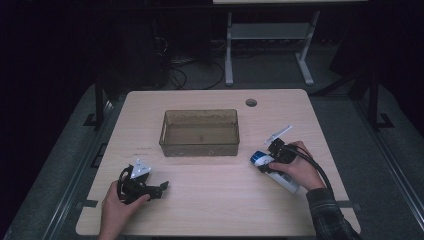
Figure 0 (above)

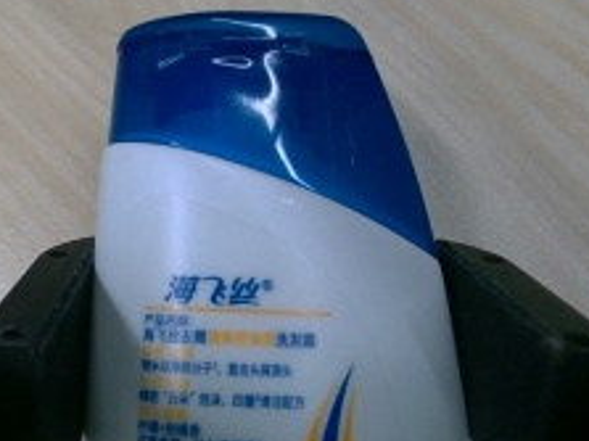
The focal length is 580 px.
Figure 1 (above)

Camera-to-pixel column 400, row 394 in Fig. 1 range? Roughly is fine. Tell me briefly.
Depth: 7 cm.

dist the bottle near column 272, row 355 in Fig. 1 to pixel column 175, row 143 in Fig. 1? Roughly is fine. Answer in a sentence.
That's roughly 3 cm.

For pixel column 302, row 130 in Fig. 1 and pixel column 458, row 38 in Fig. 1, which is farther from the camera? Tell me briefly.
pixel column 458, row 38 in Fig. 1

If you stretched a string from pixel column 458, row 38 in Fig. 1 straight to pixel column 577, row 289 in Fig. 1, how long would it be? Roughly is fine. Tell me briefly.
Around 6 cm.

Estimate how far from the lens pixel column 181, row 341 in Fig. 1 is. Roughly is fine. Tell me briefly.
Around 7 cm.

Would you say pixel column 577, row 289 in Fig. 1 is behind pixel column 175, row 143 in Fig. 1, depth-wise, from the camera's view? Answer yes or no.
Yes

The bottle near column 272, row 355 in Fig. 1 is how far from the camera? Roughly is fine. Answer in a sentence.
The camera is 7 cm from the bottle near column 272, row 355 in Fig. 1.

